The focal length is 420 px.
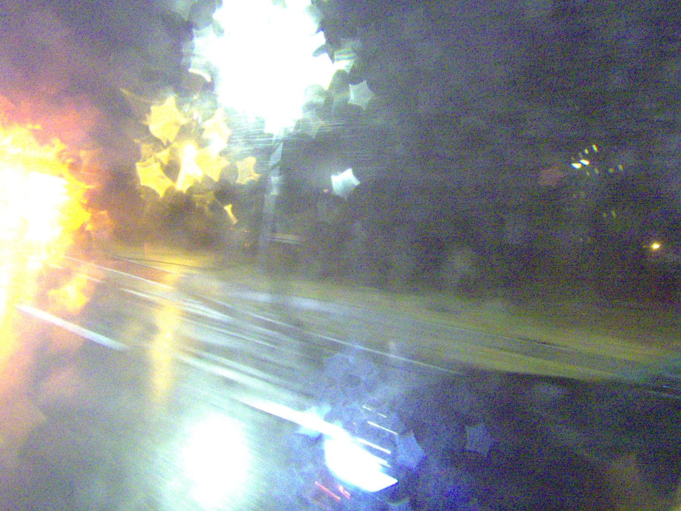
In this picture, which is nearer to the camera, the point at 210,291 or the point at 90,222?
the point at 210,291

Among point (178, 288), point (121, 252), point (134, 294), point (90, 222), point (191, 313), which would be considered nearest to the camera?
point (191, 313)

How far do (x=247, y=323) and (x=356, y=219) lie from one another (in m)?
15.8

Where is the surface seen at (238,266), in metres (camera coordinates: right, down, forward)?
(-6.50, 0.67, 26.81)

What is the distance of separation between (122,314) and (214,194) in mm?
47825

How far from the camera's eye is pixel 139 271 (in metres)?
17.1

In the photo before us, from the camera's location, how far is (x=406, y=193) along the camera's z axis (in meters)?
21.6

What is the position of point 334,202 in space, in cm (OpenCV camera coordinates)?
(-31, -270, 2264)

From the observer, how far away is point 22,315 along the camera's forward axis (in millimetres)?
20009

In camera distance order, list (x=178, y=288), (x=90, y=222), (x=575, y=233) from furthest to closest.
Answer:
1. (x=90, y=222)
2. (x=575, y=233)
3. (x=178, y=288)

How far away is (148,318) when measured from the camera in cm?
797

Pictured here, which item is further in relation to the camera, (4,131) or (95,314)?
(4,131)

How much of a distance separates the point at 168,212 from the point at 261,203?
42.3 ft

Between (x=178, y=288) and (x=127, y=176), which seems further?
(x=127, y=176)

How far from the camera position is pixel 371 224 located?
22830mm

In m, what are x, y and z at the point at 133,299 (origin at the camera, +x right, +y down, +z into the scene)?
(-4.76, 0.99, 9.71)

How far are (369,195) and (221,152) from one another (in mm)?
12364

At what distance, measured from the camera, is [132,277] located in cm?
1442

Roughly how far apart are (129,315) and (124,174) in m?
48.8

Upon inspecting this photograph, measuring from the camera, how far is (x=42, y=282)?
20405 mm

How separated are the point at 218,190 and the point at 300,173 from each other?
46.9 meters

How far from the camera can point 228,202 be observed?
53464mm

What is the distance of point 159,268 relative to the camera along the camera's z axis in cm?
1916
